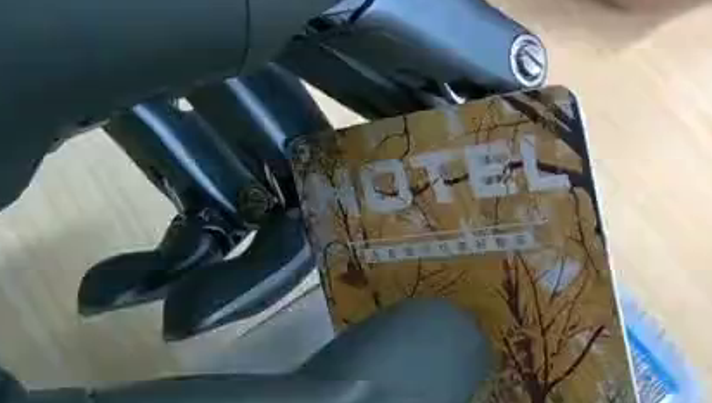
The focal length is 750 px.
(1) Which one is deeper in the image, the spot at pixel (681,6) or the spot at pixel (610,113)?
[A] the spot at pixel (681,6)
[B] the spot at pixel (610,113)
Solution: [A] the spot at pixel (681,6)
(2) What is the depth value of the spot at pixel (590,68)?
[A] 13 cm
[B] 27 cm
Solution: [B] 27 cm
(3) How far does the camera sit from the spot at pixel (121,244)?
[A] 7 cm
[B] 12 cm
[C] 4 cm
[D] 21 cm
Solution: [D] 21 cm
